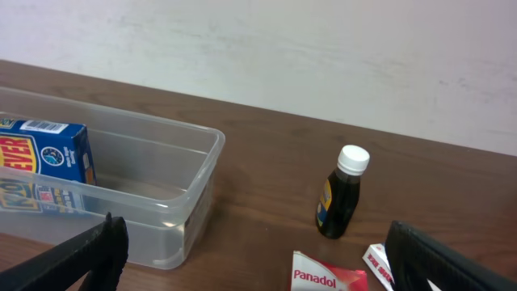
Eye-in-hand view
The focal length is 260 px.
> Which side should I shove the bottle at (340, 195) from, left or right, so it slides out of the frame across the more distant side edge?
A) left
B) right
B)
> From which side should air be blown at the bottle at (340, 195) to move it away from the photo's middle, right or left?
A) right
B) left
B)
